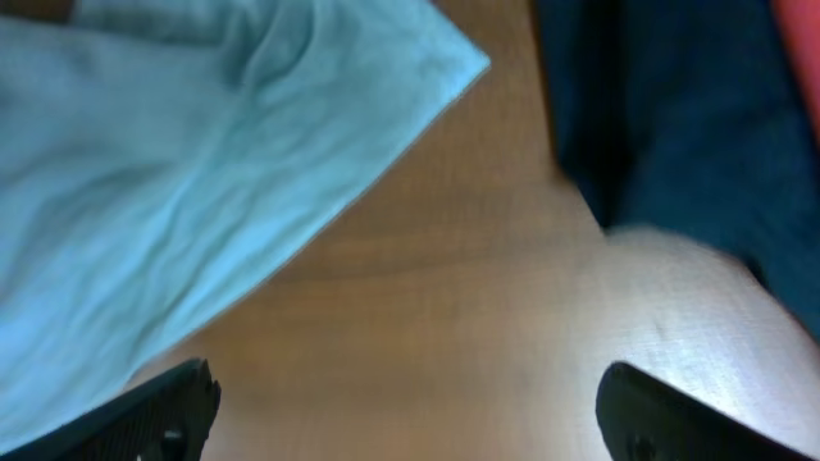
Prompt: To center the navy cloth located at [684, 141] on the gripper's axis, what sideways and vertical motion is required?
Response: Right 9.5 cm and up 4.0 cm

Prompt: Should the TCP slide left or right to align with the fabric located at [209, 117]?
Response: Left

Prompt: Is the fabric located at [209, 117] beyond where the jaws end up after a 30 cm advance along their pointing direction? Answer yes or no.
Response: No

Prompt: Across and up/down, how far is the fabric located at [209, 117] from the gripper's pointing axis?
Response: Left 9.5 cm and up 3.8 cm

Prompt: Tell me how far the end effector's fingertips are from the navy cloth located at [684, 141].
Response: 12.5 cm

